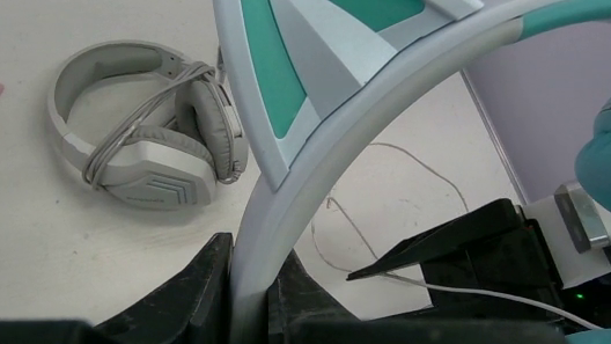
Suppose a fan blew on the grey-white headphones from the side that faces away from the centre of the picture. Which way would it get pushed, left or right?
right
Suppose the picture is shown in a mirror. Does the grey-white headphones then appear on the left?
no
